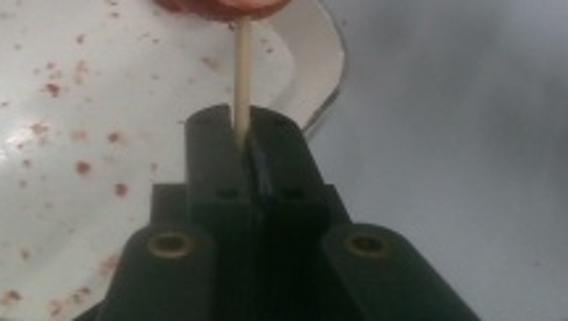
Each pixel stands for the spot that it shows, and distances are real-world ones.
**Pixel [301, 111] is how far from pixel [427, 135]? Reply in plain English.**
Somewhere around 6.1 cm.

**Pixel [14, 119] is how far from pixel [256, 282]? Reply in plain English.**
Somewhere around 8.5 cm.

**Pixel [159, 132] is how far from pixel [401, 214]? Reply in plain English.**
Somewhere around 8.6 cm.

